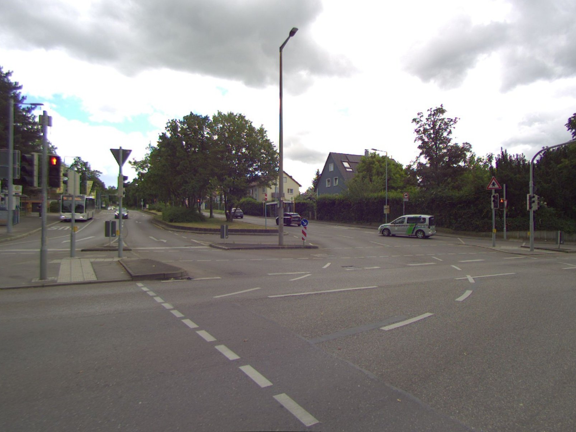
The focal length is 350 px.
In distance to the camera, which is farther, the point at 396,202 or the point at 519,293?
the point at 396,202

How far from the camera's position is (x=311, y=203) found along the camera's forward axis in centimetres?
5632

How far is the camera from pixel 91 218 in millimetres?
41430

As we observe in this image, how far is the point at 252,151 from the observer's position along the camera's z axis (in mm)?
35112

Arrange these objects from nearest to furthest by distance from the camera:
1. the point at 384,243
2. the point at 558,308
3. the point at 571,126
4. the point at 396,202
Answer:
1. the point at 558,308
2. the point at 384,243
3. the point at 571,126
4. the point at 396,202

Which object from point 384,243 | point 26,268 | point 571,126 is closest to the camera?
point 26,268

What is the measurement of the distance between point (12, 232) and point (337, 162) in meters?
46.8

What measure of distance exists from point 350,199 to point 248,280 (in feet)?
125

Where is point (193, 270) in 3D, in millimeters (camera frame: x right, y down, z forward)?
(-2850, 1576, 10519)

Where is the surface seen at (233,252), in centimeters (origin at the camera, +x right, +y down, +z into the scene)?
(-244, 157, 1577)

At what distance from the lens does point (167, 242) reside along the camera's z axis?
1919cm

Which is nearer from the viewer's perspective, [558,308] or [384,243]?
[558,308]

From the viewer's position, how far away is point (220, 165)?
36048 mm

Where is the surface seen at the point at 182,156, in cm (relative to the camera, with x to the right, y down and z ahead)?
(-1105, -602, 3674)

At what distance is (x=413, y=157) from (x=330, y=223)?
11.3 metres

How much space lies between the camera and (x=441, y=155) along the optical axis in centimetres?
3403

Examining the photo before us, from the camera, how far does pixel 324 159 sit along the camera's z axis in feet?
203

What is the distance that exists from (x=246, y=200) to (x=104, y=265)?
67.2m

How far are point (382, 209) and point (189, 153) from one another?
22.1 m

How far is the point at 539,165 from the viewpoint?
31440 millimetres

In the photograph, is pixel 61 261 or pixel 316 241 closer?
pixel 61 261

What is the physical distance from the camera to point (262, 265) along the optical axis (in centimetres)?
1179

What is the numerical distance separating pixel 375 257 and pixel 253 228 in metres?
15.8
